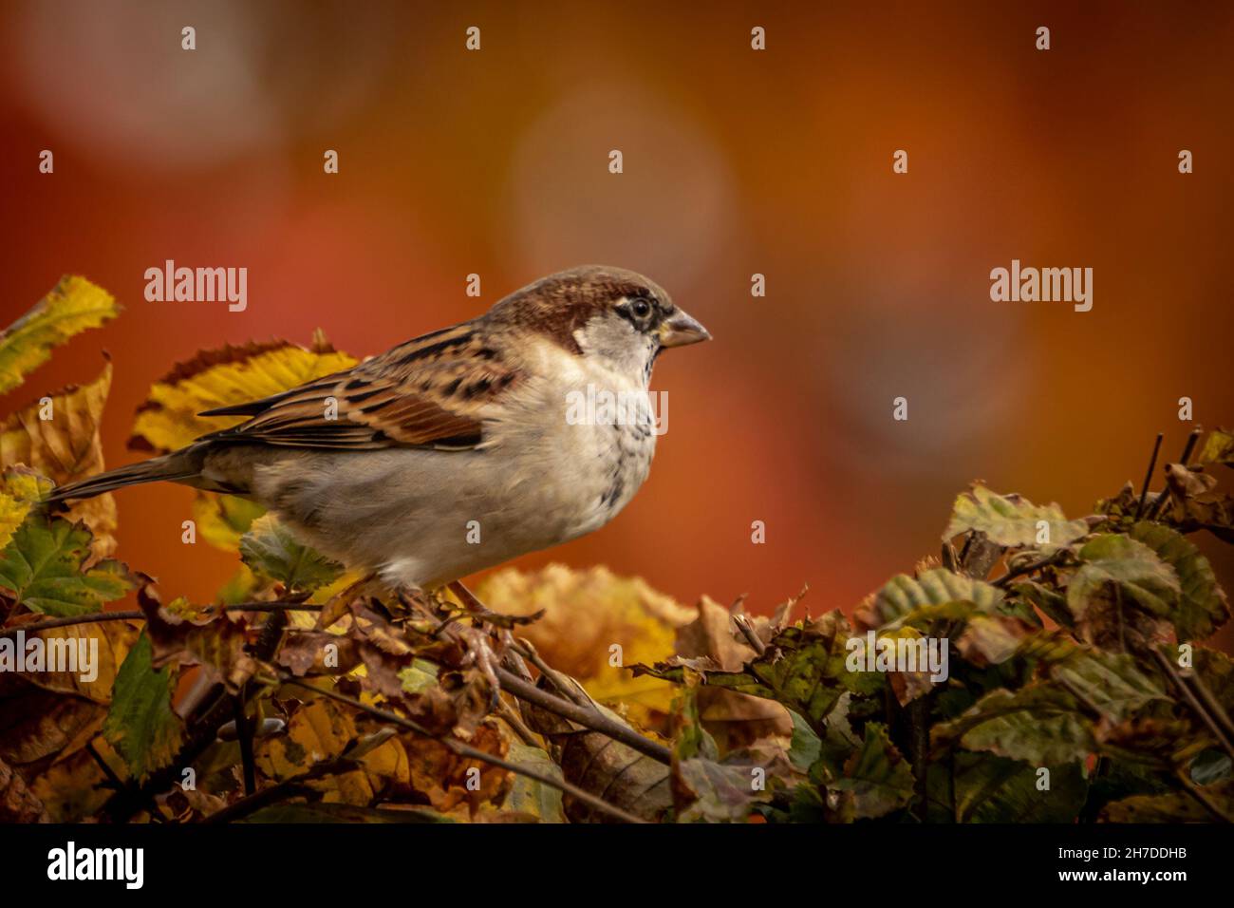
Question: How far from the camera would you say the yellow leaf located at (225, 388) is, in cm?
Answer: Somewhere near 38.5 cm.

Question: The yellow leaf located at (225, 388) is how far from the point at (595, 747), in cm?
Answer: Looks like 12.1 cm.

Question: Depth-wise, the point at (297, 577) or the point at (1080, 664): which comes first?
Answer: The point at (1080, 664) is nearer the lens.

